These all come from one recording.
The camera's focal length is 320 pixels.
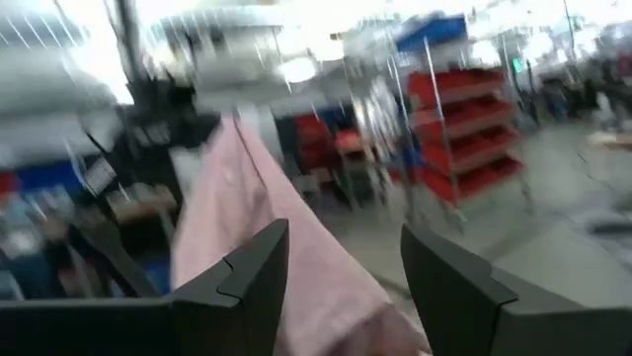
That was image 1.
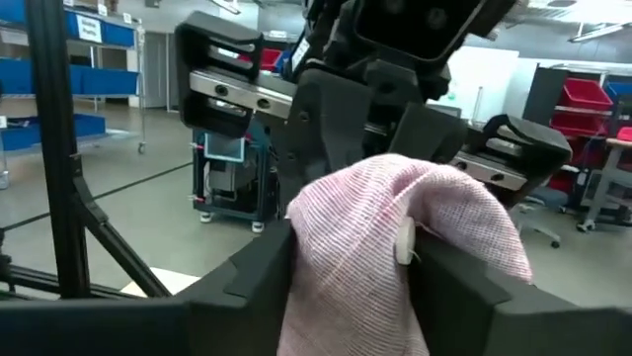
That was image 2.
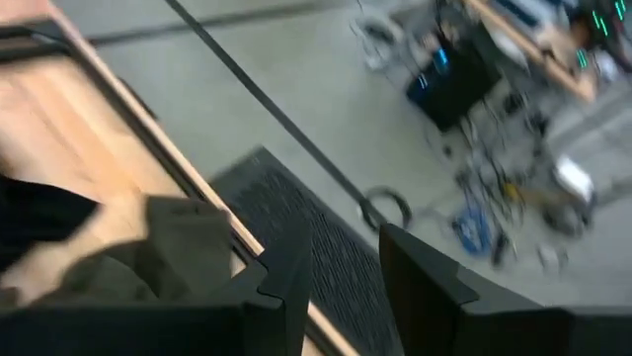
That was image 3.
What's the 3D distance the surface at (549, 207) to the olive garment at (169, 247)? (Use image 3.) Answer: about 278 centimeters
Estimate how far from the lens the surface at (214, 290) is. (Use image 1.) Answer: about 6 centimeters
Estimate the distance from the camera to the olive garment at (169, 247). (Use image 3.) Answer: about 45 centimeters
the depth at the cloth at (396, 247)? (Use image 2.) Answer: about 9 centimeters
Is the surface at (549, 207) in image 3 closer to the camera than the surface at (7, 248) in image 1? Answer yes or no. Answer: no
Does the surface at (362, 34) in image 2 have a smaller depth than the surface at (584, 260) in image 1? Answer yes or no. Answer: yes
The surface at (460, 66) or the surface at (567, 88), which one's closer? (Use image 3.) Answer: the surface at (567, 88)
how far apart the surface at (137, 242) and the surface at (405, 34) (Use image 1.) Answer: about 296 centimeters
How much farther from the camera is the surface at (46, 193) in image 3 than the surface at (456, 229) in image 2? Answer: 37 centimeters
